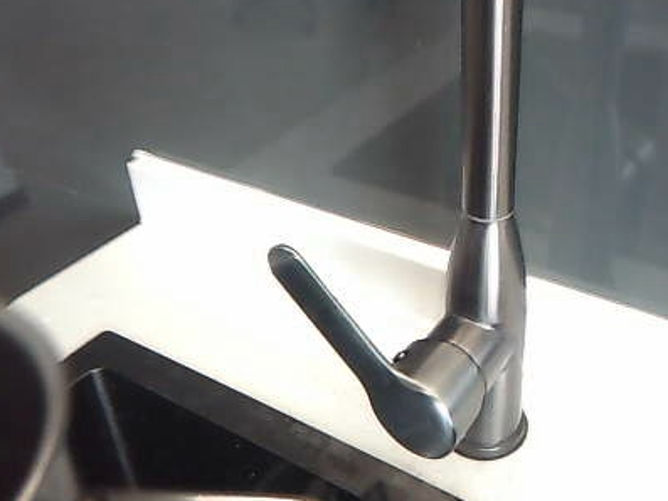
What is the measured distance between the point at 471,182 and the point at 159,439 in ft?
0.858

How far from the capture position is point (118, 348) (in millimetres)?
496

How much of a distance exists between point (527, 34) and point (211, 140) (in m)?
0.260

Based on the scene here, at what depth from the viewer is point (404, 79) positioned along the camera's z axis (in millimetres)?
422

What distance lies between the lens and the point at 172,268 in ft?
1.886

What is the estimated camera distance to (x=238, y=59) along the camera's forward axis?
0.492 meters

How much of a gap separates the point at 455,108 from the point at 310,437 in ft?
0.641

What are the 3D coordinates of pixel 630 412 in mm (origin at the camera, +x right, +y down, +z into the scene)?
(164, 90, 414)

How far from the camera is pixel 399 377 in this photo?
1.075 feet

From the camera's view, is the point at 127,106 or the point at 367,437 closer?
the point at 367,437

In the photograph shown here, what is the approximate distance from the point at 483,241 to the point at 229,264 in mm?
270

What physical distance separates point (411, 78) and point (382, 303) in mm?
155

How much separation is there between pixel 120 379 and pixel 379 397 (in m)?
0.204

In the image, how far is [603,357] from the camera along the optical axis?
1.355 ft

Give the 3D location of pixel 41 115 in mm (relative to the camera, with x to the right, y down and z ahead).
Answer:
(-238, -112, 659)

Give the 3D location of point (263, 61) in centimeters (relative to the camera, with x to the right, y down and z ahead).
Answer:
(-4.4, -11.8, 48.0)

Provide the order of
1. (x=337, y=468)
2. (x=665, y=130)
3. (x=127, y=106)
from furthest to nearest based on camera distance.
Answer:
(x=127, y=106), (x=337, y=468), (x=665, y=130)

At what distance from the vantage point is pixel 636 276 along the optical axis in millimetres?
398

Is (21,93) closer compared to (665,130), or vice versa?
(665,130)

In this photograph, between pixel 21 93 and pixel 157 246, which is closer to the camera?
pixel 157 246

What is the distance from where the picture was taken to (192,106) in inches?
21.37

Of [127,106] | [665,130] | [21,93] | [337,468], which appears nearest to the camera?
[665,130]

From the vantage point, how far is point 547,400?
42.9 centimetres
